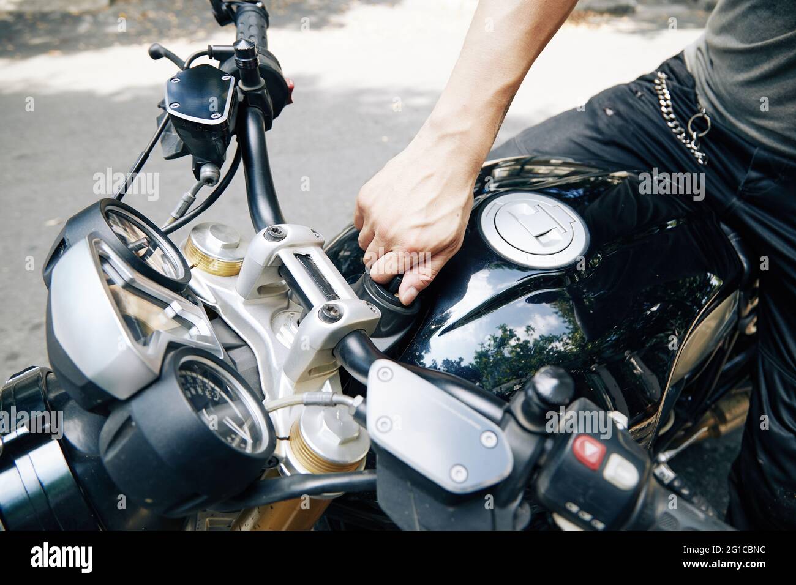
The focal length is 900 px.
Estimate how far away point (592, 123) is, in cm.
117.0
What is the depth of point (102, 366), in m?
0.640
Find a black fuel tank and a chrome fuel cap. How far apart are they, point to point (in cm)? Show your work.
Black fuel tank: pixel (575, 288), depth ≈ 86.0 cm
Chrome fuel cap: pixel (534, 230), depth ≈ 88.4 cm
Gap across the image ≈ 6.8 cm
Depth gap = 88.4 - 86.0 = 2.4 cm
Straight-line distance = sqrt(gap across the image^2 + depth gap^2) = sqrt(6.8^2 + 2.4^2) = 7.2 cm
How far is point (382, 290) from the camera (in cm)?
84.0
